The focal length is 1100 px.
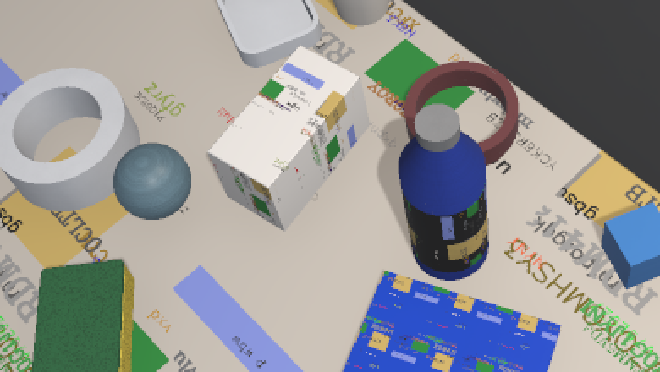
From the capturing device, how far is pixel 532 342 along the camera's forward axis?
821 mm

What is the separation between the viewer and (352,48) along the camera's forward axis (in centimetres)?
99.0

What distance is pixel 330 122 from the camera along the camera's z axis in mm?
879

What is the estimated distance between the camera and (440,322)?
839 millimetres

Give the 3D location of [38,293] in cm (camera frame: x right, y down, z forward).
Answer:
(-23.7, 8.7, 91.2)

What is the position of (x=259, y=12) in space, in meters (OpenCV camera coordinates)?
(-0.065, -0.161, 1.021)

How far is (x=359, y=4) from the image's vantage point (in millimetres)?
968

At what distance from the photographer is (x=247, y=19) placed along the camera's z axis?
1.019 meters

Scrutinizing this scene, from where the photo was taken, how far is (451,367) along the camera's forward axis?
2.691 feet

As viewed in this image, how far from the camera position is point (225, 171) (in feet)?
2.881

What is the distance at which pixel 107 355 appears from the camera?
83.8 cm
